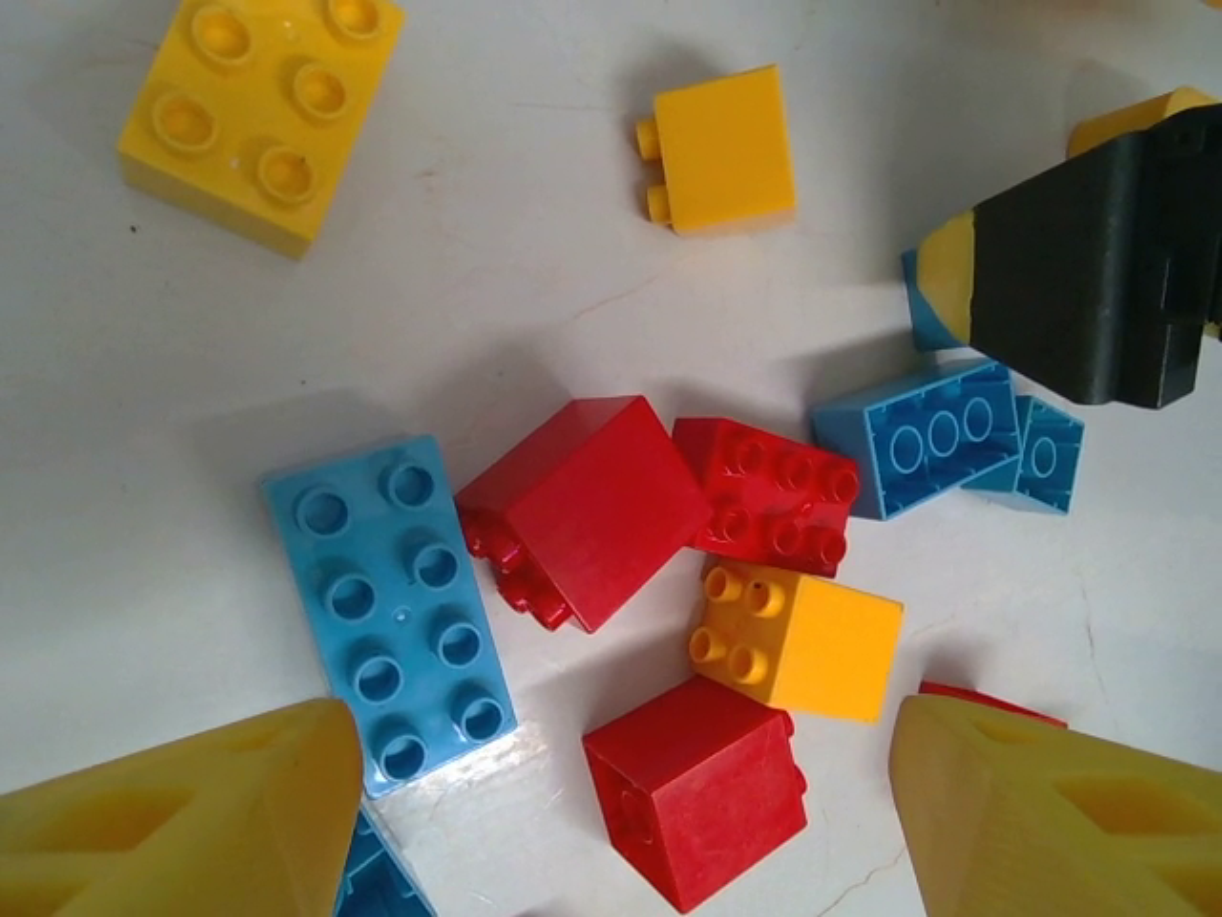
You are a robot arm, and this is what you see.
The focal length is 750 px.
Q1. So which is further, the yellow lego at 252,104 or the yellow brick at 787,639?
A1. The yellow brick is the more distant one.

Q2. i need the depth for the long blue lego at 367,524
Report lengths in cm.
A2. The long blue lego at 367,524 sits about 13.8 centimeters away.

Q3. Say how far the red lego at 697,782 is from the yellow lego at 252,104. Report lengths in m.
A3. Close to 0.157 meters.

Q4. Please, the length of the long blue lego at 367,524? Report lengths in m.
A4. Approximately 0.061 meters.

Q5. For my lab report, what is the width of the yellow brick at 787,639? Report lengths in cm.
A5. 3.1 centimeters, roughly.

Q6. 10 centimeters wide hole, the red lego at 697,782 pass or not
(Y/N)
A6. Y

